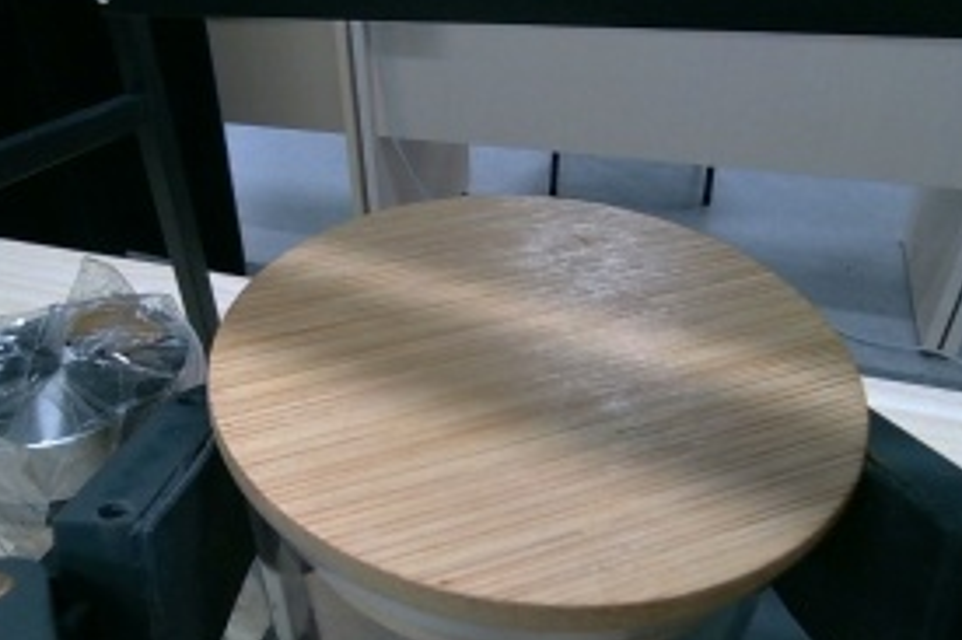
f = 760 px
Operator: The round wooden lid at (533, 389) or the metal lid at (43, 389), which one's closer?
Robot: The round wooden lid.
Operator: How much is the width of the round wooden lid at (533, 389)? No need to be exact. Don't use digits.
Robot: Two inches.
